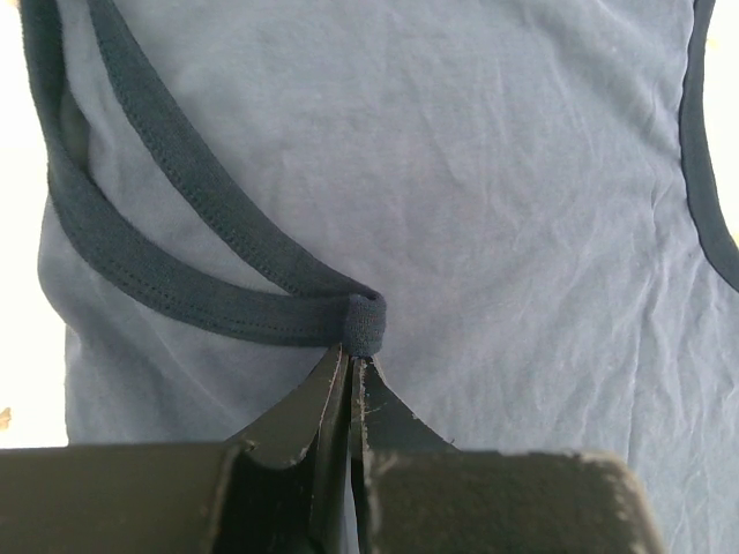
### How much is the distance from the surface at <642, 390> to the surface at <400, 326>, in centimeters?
Straight line: 15 cm.

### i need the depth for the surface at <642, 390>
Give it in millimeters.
Roughly 242 mm.

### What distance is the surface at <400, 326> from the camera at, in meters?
Its depth is about 0.19 m.

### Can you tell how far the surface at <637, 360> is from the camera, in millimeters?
It's roughly 238 mm from the lens.

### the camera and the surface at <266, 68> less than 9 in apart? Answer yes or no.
yes

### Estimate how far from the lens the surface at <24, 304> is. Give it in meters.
I'd estimate 0.14 m.

